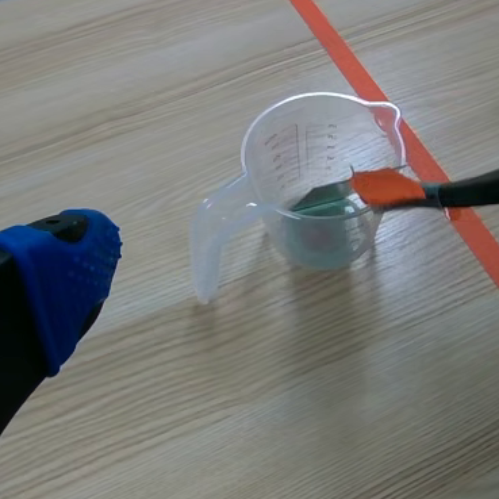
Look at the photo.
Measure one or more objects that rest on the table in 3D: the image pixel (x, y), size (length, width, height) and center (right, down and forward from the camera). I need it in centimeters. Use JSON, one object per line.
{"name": "clear plastic measuring cup", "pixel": [302, 144], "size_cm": [13.2, 8.7, 8.5], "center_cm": [3.3, -2.1, 33.1]}

